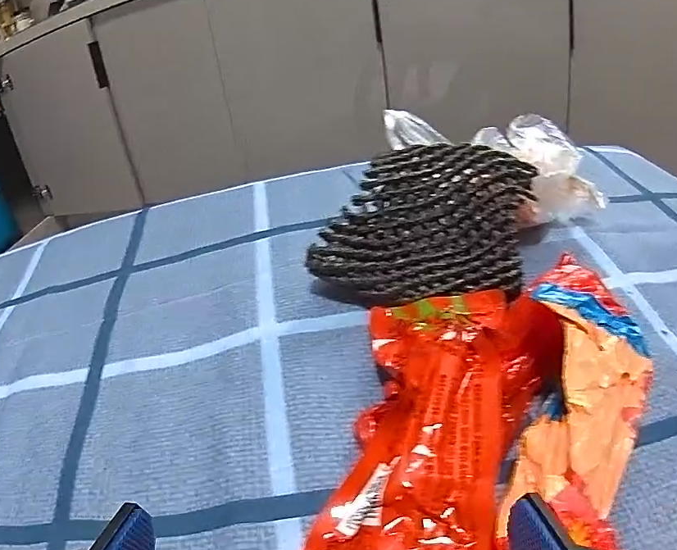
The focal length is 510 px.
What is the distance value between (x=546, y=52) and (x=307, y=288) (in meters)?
1.005

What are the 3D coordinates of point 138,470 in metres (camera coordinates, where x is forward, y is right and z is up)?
(0.204, -0.091, -0.086)

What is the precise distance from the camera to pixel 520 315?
0.707 feet

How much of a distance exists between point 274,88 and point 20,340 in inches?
42.57

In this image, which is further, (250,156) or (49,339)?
(250,156)

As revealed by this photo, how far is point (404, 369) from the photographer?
21.4 centimetres

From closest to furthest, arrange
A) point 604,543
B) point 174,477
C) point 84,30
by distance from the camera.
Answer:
1. point 604,543
2. point 174,477
3. point 84,30

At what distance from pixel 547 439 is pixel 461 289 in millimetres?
114

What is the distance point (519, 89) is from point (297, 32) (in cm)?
53.5

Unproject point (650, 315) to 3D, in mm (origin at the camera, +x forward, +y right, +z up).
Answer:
(250, 177, -15)

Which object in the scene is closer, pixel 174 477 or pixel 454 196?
pixel 174 477

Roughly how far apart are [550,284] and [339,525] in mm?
133

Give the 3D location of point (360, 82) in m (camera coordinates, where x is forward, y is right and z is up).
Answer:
(1.183, 0.054, 0.475)

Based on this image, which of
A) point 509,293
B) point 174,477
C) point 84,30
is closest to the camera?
point 174,477

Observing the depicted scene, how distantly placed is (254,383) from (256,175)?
1.238 metres

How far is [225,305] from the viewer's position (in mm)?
297

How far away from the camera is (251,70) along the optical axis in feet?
4.046

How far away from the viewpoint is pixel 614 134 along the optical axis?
105.4 centimetres

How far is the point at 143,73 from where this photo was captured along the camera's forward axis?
4.277 ft

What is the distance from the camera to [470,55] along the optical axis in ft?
3.503

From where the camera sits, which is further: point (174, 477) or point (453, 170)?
point (453, 170)

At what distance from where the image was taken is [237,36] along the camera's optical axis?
1.185 metres

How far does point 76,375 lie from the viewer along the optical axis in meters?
0.266
